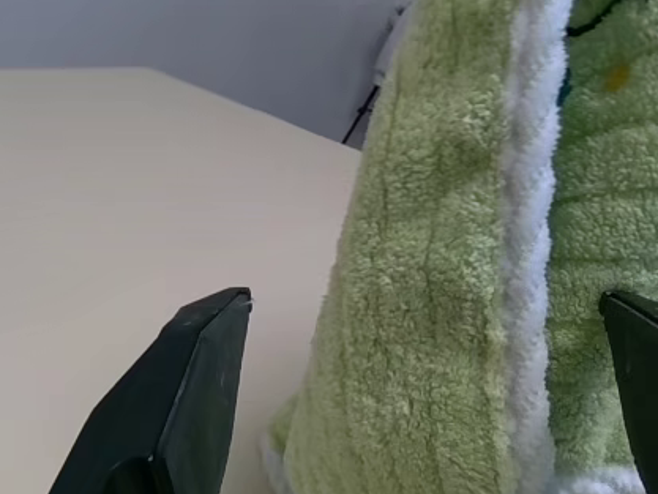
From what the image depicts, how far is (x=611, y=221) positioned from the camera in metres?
0.114

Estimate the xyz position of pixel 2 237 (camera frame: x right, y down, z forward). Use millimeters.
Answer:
(-238, -7, 463)

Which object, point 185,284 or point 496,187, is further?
point 185,284

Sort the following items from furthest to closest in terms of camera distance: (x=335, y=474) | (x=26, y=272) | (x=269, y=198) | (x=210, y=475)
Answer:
(x=269, y=198) > (x=26, y=272) > (x=335, y=474) > (x=210, y=475)

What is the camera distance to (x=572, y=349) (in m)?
0.123

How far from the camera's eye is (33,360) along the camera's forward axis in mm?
343

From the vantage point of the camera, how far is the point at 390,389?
0.120 meters

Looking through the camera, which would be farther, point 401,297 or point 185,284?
point 185,284

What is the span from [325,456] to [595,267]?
7.4cm

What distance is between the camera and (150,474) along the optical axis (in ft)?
0.252

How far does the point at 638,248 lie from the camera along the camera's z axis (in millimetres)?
113

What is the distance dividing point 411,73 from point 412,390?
5.9 centimetres

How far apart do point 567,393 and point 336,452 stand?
0.052 metres

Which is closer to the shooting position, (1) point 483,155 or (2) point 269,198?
(1) point 483,155

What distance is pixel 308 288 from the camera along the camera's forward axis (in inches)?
18.66

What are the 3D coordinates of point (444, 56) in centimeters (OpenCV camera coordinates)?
(2.0, -3.4, 10.7)

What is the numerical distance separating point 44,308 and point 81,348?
0.049 m

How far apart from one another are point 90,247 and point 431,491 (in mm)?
408

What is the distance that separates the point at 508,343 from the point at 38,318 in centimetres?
34.5

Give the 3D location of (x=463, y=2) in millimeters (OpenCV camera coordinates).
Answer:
(23, -41, 102)

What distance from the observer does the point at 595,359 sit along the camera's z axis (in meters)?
0.122

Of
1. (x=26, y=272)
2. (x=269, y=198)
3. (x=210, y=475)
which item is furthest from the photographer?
(x=269, y=198)

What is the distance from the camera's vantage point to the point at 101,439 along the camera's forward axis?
78 mm
